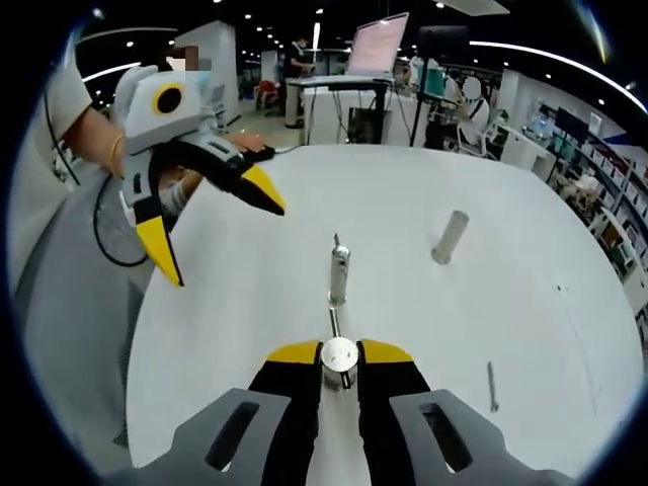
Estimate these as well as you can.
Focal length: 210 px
A string stretched from the spot at pixel column 341, row 357 to the spot at pixel column 451, row 185 would measure 39.4 centimetres.
The estimated depth of the spot at pixel column 215, row 151 from the camera is 15.4 centimetres.
Measured from the camera, the spot at pixel column 451, row 185 is 37.0 centimetres away.
Looking through the camera, the spot at pixel column 168, row 206 is about 41.0 centimetres away.
